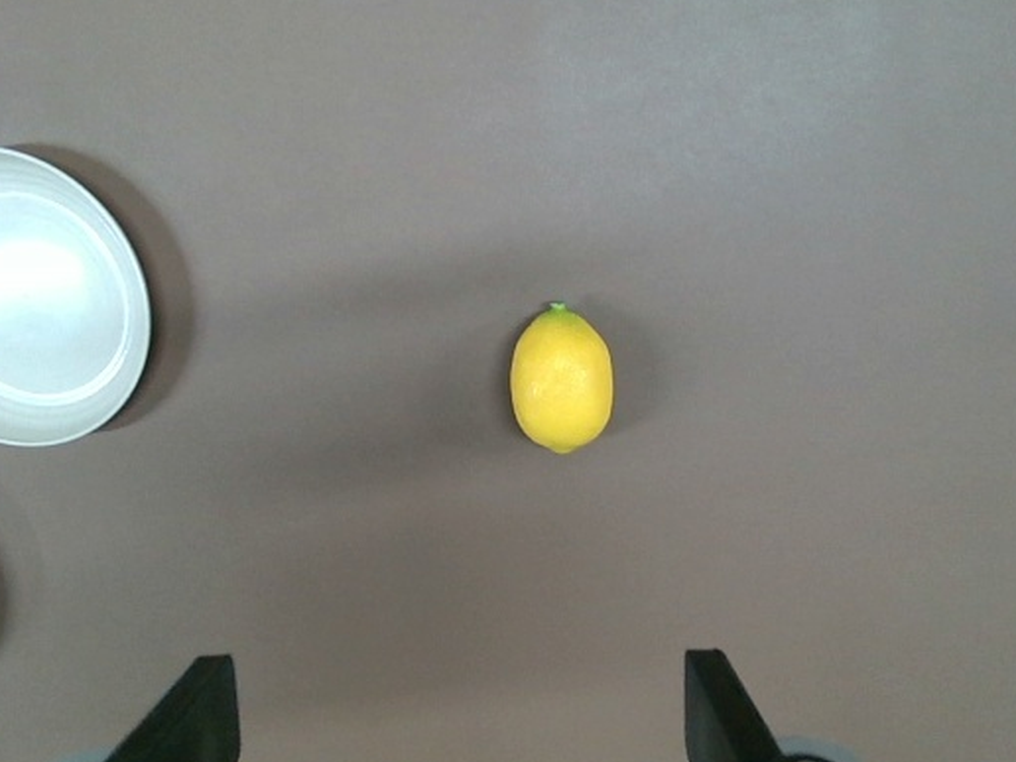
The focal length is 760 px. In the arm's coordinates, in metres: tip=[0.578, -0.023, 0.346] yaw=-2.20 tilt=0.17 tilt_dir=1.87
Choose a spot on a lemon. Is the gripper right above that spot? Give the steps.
Lemon: pixel (562, 381)
Going straight down, the gripper lands at: (540, 363)
Offset right in the picture: about 0.013 m
Offset up in the picture: about -0.009 m
Picture right, in the arm's axes = (cos(yaw), sin(yaw)) = (cos(-2.20), sin(-2.20)) = (-0.589, -0.808)
Picture up, in the arm's axes = (-sin(yaw), cos(yaw)) = (0.808, -0.589)
Move = offset right * picture right + offset up * picture up = 0.013 * (-0.589, -0.808) + (-0.009) * (0.808, -0.589) = (-0.015, -0.005) m
Target = tip + move = (0.578, -0.023) + (-0.015, -0.005) = (0.563, -0.028) m
Distance to move = sqrt((-0.015)^2 + (-0.005)^2) = 0.016 m
Lined up (within 0.02 m)? 0.016 < 0.02, so yes
